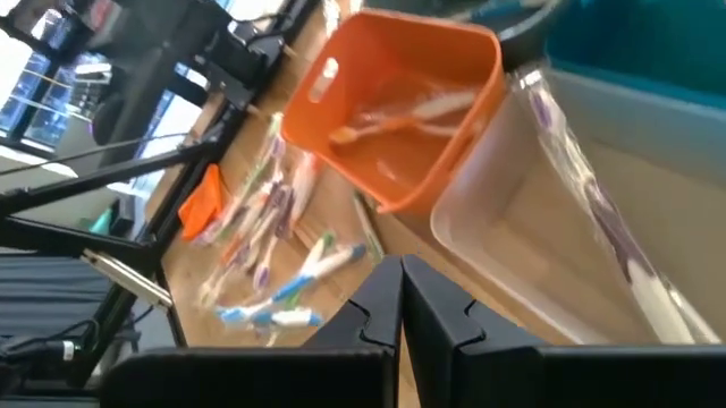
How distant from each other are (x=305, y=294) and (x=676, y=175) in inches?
12.64

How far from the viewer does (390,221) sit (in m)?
0.348

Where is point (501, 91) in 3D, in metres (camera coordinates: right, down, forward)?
(0.084, -0.072, 0.235)

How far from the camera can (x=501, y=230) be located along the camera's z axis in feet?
0.915

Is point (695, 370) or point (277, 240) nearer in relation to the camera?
point (695, 370)

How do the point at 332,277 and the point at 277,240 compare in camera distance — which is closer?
the point at 332,277

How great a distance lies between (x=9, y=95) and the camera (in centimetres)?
268.0

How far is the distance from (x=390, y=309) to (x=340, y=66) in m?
0.355

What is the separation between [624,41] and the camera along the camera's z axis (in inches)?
10.43

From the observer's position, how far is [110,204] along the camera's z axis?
326.7cm

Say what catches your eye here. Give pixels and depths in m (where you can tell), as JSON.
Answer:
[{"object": "clear bin", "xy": [535, 227]}, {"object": "orange bin", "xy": [397, 113], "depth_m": 0.359}]

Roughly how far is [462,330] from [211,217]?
0.527 meters

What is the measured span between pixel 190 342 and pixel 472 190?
1.435 ft

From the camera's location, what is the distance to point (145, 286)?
0.554m

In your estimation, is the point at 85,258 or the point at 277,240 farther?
the point at 85,258

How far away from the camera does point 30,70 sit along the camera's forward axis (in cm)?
268.4

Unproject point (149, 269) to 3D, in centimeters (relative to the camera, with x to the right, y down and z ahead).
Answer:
(-36.9, 10.9, 60.8)

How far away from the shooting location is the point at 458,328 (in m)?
0.063
